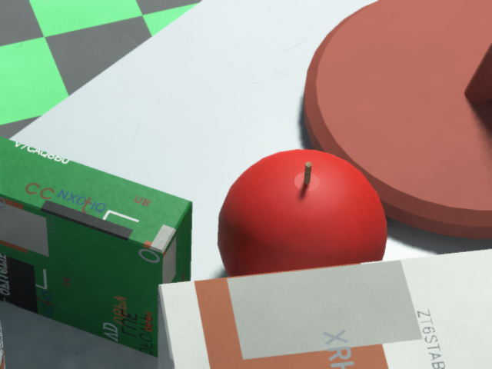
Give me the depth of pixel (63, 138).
79.5 centimeters
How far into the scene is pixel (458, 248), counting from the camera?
76.2 centimeters
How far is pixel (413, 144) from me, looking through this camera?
77.7 centimeters
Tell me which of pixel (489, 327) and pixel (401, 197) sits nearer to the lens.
Pixel (489, 327)
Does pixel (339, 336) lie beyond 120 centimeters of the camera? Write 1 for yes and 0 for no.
0
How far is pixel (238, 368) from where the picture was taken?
52.7 centimeters
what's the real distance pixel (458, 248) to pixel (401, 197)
3.3 centimeters
